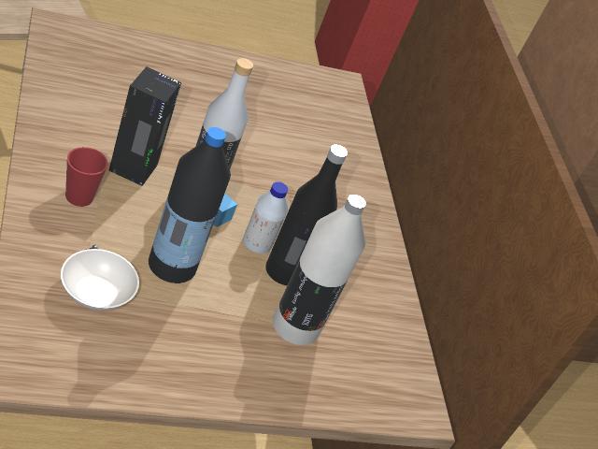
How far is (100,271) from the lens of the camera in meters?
1.682

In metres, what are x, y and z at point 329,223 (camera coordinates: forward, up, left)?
(1.566, 0.002, -0.048)

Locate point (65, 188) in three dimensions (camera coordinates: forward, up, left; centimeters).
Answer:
(178.1, 6.5, 42.1)

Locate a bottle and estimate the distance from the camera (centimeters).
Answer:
(191,210), 160.8 centimeters

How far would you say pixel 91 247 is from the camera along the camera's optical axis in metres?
1.725

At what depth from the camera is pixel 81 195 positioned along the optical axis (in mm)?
1765

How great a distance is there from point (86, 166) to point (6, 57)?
163.4cm

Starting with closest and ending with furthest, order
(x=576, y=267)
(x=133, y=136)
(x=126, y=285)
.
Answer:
(x=576, y=267)
(x=126, y=285)
(x=133, y=136)

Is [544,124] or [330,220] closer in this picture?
[330,220]

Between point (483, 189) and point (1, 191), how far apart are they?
5.078ft

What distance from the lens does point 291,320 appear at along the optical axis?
168.3 centimetres

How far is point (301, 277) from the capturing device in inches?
64.15

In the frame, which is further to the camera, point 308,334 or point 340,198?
point 340,198

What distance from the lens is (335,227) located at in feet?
5.108

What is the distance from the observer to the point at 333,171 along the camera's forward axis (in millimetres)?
1652

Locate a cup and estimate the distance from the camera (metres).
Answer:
(84, 175), 1.722 metres

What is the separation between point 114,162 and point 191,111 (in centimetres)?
28.3

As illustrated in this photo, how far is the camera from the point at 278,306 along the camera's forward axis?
1.714 metres

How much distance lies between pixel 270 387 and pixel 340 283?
208mm
